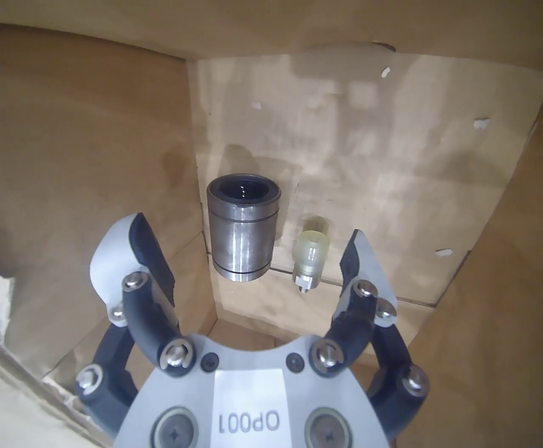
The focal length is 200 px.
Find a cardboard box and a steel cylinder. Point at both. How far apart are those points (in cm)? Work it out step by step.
Cardboard box: at (85, 149), depth ≈ 9.7 cm
Steel cylinder: at (242, 233), depth ≈ 12.9 cm
Difference in the image plane ≈ 8.9 cm
Depth difference = 12.9 - 9.7 = 3.2 cm
Straight-line distance = √(difference in the image plane² + depth difference²) = √(8.9² + 3.2²) = 9.5 cm
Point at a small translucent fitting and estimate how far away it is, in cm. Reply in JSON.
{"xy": [311, 261], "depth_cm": 16.5}
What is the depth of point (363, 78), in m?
0.114
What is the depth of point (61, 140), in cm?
8.6
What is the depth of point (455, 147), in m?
0.114
